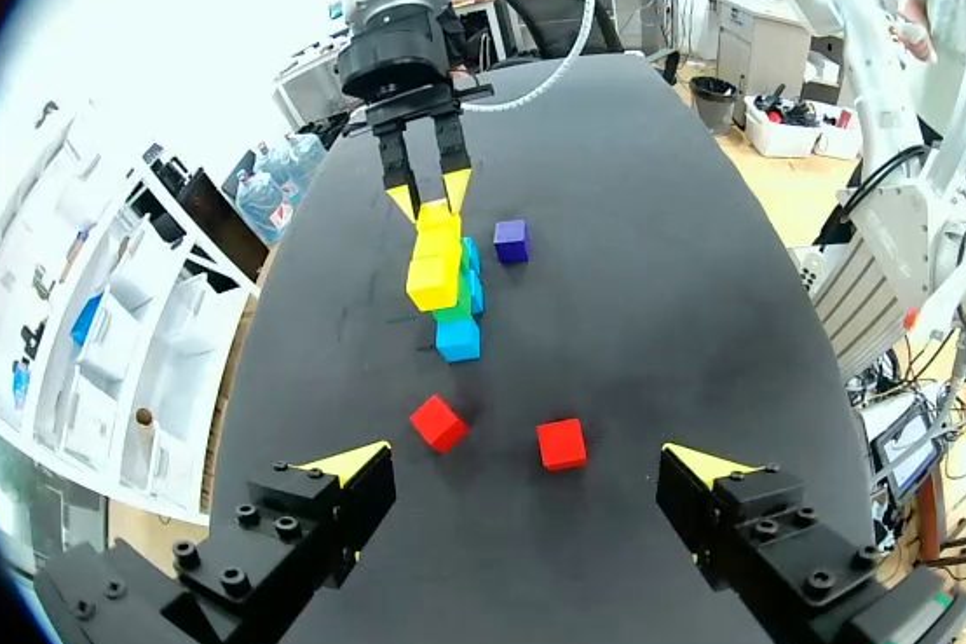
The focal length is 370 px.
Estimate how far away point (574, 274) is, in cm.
35.4
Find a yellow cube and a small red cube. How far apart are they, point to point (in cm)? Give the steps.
Yellow cube: pixel (431, 276), depth ≈ 26.5 cm
Small red cube: pixel (560, 438), depth ≈ 24.5 cm
Offset in the image plane ≈ 14.8 cm
Depth offset = 26.5 - 24.5 = 2.0 cm
Straight-line distance = √(offset in the image plane² + depth offset²) = √(14.8² + 2.0²) = 14.9 cm
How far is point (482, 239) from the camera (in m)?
0.40
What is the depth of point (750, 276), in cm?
31.6
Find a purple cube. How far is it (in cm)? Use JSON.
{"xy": [513, 245], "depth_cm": 35.3}
